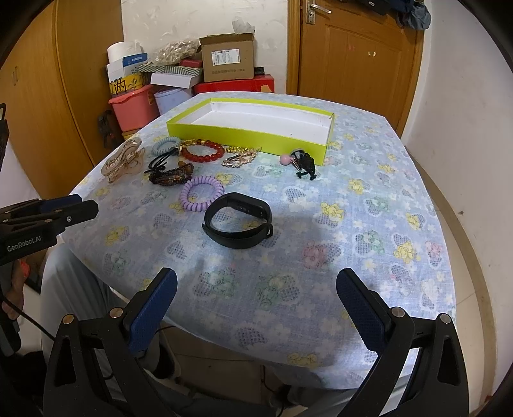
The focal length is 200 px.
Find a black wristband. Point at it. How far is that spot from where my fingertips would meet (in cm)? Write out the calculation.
Where the fingertips would meet: at (256, 269), depth ≈ 12.9 cm
Black wristband: at (244, 239), depth ≈ 16.6 cm
Forward = object depth − fingertip depth = 16.6 − 12.9 = 3.7 cm
Right of the fingertips ≈ -0.9 cm
Down from the fingertips ≈ -1.6 cm
Straight-line distance = √(forward² + right² + down²) = √(3.7² + (-0.9)² + (-1.6)²) = 4.1 cm
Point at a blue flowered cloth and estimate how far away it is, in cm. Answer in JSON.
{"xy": [266, 302], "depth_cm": 14.1}
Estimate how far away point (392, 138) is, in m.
0.335
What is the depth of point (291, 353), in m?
0.113
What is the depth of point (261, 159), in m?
0.265
